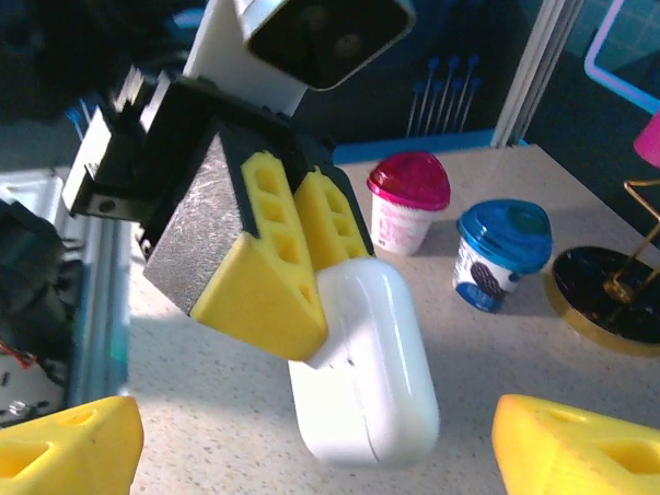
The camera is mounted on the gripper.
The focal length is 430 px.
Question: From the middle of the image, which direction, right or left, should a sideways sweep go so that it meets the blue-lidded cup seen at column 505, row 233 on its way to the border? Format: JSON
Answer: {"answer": "right"}

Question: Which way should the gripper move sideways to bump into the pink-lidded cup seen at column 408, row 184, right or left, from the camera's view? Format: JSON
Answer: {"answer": "right"}

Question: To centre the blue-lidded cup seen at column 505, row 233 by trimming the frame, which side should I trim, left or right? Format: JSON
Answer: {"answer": "left"}

